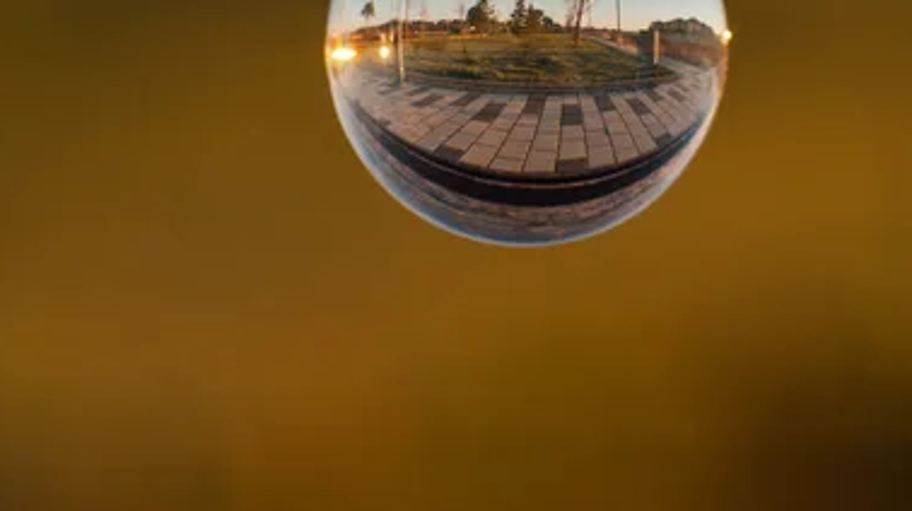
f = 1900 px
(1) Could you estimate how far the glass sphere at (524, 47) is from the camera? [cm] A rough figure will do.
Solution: 37cm
